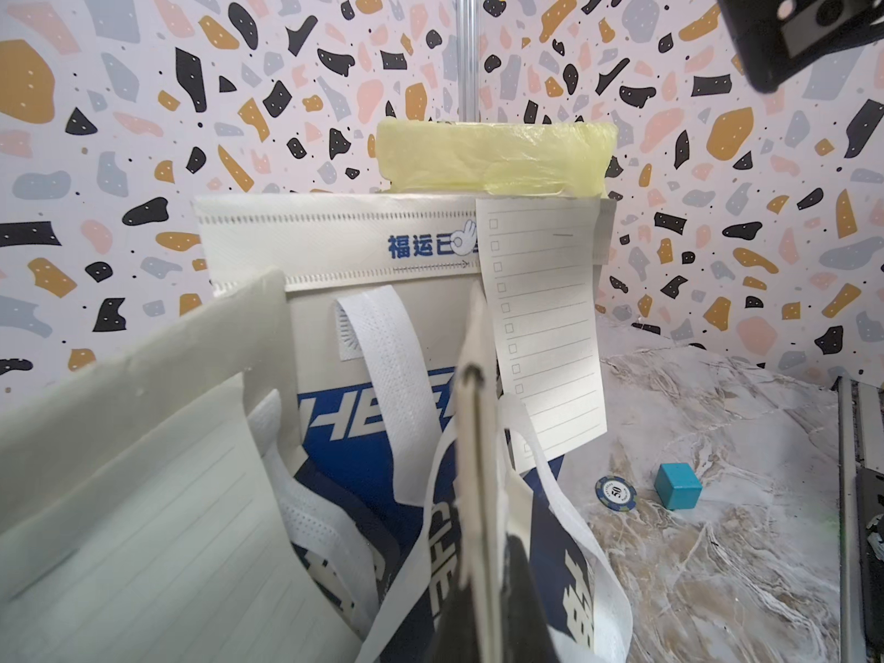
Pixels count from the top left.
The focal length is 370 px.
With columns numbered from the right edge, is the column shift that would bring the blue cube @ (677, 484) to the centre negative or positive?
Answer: positive
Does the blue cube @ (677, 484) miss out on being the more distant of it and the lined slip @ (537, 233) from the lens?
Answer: no
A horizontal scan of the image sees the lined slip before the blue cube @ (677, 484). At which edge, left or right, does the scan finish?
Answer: right
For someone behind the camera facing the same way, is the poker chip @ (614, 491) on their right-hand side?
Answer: yes
